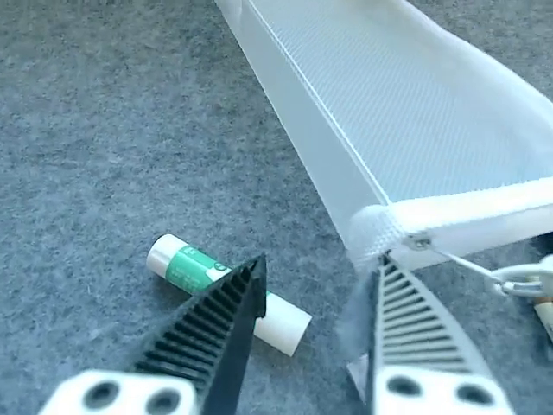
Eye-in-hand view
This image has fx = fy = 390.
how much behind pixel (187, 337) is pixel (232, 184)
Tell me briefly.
Approximately 13.0cm.
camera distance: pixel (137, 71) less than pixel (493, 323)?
no
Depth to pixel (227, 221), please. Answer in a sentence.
The camera is 21.4cm from pixel (227, 221).
